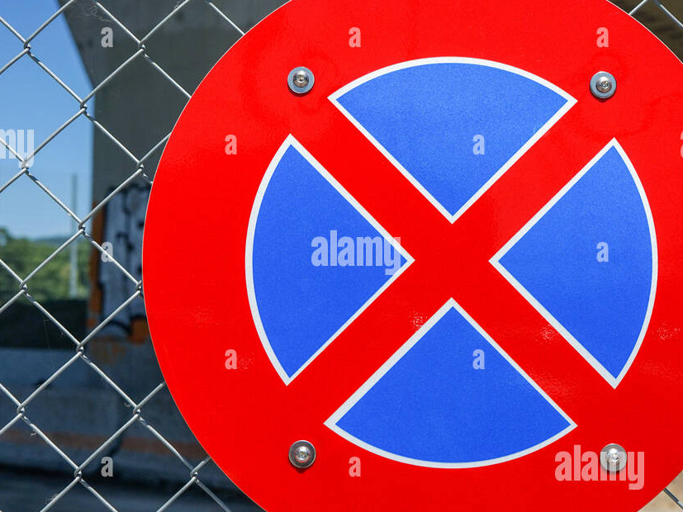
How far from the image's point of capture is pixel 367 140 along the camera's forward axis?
4.05 ft

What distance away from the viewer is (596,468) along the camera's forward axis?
1.23 meters

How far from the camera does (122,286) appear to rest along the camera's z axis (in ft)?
29.3

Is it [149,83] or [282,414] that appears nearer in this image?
[282,414]

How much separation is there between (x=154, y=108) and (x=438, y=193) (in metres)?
4.19

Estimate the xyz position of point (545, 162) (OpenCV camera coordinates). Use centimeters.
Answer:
(30, -14, 123)

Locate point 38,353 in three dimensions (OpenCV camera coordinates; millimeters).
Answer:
(-4835, 1566, 13422)

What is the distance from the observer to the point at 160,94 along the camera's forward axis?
580 centimetres

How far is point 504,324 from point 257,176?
1.38 ft

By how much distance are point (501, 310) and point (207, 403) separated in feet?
1.49

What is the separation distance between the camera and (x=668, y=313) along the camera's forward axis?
1226 mm

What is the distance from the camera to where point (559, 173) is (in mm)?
1226

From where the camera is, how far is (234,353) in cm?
124

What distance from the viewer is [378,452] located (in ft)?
4.00

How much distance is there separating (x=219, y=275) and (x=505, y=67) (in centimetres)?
52

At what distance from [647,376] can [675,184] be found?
29 cm

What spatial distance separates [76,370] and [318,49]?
8720 millimetres

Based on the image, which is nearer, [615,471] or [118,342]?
[615,471]

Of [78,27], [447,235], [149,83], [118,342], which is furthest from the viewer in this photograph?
[118,342]

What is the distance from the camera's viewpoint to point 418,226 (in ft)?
3.98

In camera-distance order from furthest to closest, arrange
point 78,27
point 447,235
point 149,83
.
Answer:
point 149,83, point 78,27, point 447,235

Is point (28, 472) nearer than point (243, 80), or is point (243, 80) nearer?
point (243, 80)

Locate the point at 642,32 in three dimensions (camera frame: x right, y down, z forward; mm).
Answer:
(452, -334, 1265)
